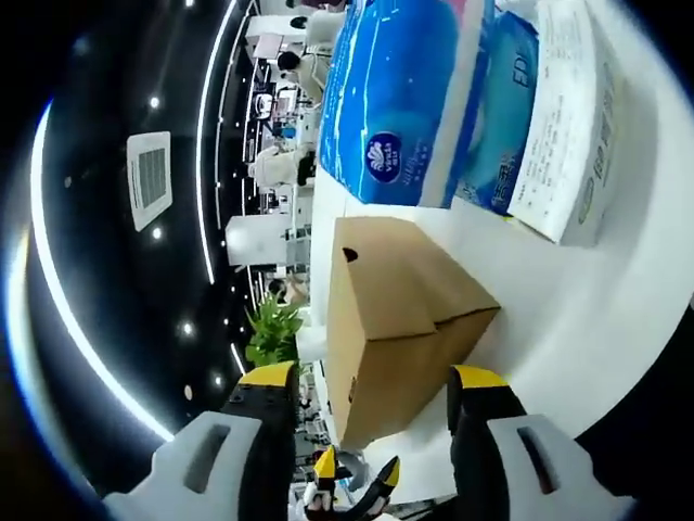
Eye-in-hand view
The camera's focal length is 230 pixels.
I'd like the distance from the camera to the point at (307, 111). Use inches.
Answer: about 95.8 in
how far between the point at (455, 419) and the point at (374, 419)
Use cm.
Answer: about 16.7 cm
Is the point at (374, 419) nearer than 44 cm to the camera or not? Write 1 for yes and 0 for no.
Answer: 1
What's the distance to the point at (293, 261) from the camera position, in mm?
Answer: about 3374 mm
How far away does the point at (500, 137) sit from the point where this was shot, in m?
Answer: about 0.090 m
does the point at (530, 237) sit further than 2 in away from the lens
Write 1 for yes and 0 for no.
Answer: 1
